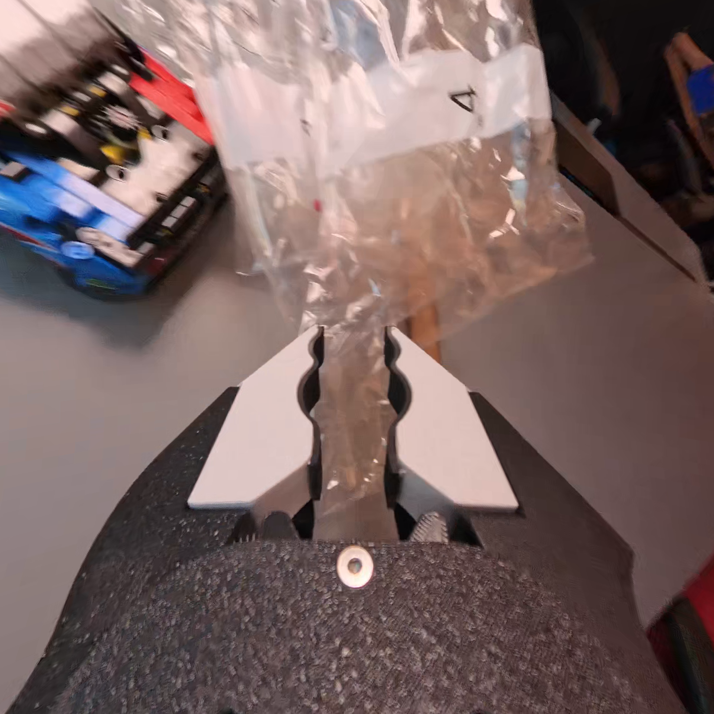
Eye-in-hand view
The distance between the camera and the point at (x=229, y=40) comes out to fourteen centimetres.
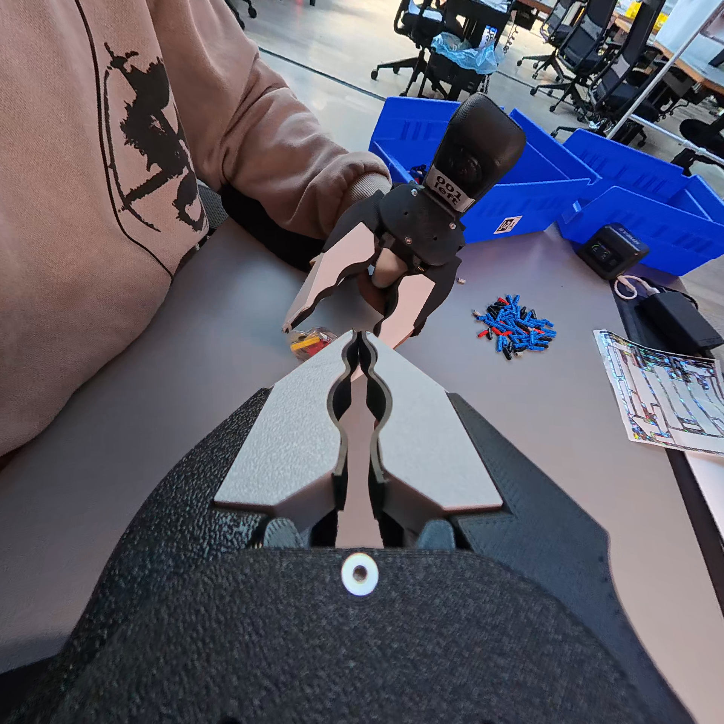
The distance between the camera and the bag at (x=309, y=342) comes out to twenty-two centimetres.
